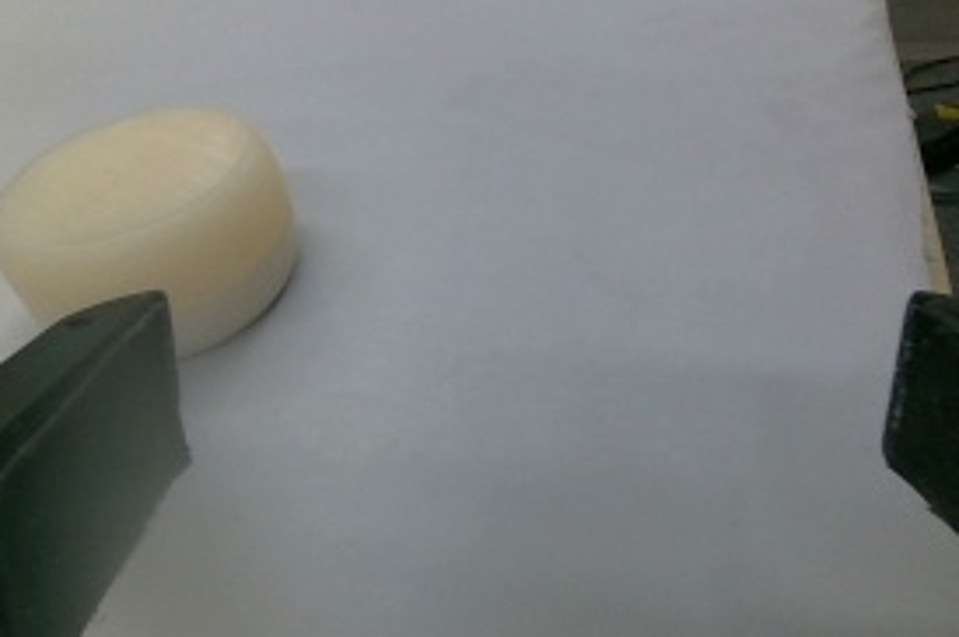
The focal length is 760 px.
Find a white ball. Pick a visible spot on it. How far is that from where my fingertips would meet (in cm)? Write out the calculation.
Where the fingertips would meet: pixel (524, 313), depth ≈ 11.2 cm
White ball: pixel (141, 208), depth ≈ 16.4 cm
Ahead = object depth - fingertip depth = 16.4 - 11.2 = 5.2 cm
Right of the fingertips ≈ -7.9 cm
Down from the fingertips ≈ -2.0 cm
Straight-line distance = √(ahead² + right² + down²) = √(5.2² + (-7.9)² + (-2.0)²) = 9.7 cm
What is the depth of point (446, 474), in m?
0.15
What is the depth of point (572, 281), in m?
0.18
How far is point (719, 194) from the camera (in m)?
0.20
